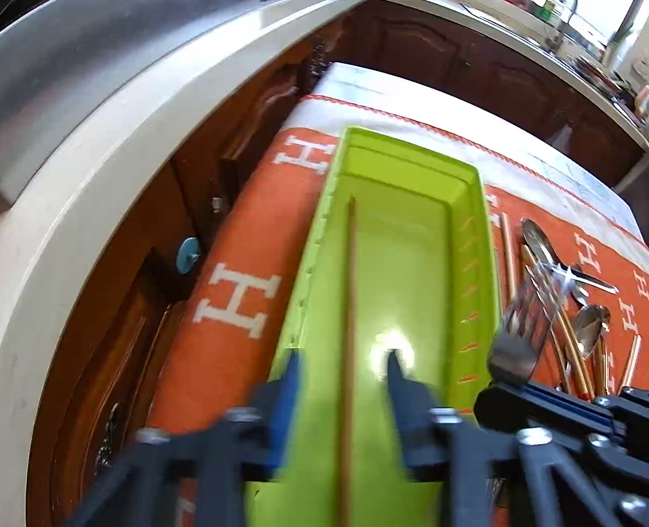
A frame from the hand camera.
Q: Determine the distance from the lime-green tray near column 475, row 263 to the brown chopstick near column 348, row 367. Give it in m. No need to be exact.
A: Straight line: 0.11 metres.
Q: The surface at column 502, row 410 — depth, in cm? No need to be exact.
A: 8 centimetres, roughly.
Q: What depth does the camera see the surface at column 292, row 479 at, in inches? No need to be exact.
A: The surface at column 292, row 479 sits about 5 inches away.
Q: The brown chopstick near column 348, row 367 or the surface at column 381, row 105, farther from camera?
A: The surface at column 381, row 105 is the more distant one.
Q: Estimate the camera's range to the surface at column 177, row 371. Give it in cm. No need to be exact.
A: Close to 16 centimetres.
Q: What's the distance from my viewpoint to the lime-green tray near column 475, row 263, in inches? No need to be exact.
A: Its depth is about 7 inches.
